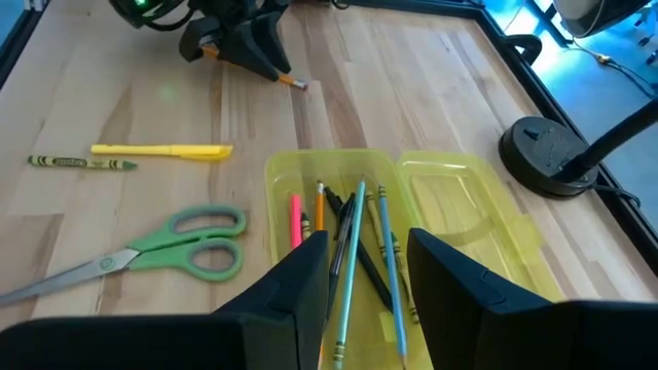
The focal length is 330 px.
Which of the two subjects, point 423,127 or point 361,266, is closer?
point 361,266

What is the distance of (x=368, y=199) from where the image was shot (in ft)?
1.200

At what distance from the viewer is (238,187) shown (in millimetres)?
348

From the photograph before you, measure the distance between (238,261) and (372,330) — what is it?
0.443ft

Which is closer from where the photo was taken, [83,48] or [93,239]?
[93,239]

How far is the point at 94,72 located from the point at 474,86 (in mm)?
542

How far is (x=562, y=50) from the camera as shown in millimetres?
2803

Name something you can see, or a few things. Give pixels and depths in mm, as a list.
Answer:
- green-yellow crayon [83,162]: 322 mm

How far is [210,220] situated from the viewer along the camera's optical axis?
322mm

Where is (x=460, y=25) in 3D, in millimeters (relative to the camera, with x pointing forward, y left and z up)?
(660, -249, 323)

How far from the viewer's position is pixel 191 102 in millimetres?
402

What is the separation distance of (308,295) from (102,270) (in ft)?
0.925

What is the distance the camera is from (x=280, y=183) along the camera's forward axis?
36.2 centimetres

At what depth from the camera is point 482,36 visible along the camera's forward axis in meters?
0.650

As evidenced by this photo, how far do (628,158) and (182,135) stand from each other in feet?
8.863

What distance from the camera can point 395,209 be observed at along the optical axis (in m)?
0.349

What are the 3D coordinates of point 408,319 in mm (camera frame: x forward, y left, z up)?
(303, -67, -122)

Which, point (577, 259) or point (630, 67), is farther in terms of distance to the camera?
point (630, 67)
